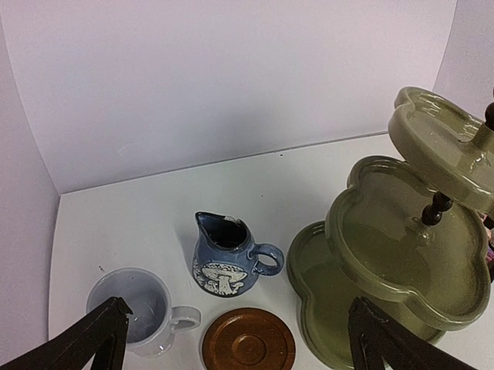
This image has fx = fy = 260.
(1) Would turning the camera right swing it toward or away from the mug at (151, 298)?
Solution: away from
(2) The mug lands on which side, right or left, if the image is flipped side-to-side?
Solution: right
